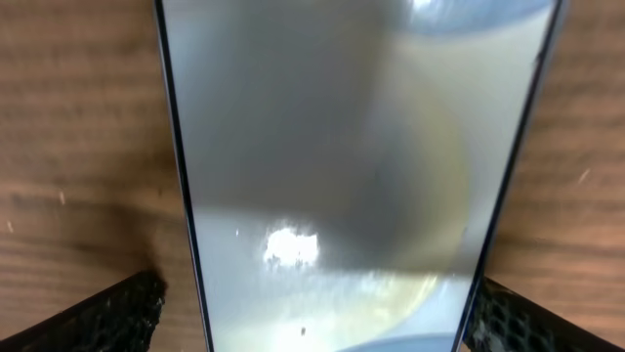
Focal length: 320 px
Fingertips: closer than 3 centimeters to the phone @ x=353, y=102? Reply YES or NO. NO.
